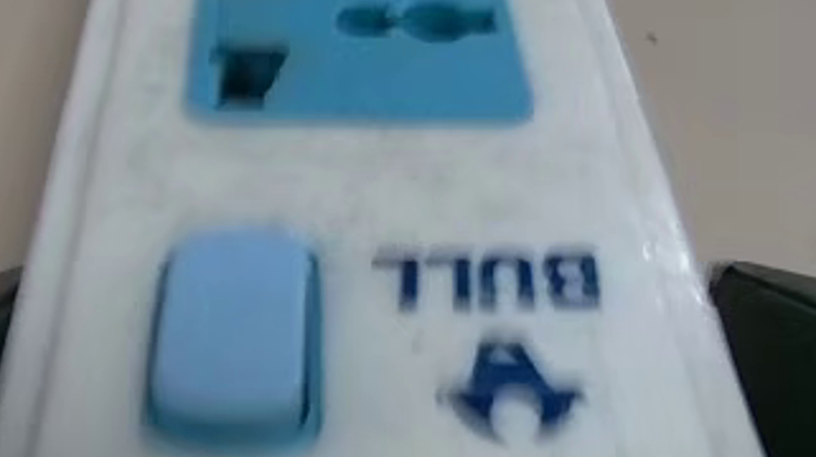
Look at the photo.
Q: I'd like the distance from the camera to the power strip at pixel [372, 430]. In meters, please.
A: I'd estimate 0.068 m.
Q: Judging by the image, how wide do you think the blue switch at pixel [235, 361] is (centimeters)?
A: 1.2 cm or so.
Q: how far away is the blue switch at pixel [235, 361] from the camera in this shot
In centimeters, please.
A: That's 6.9 cm.
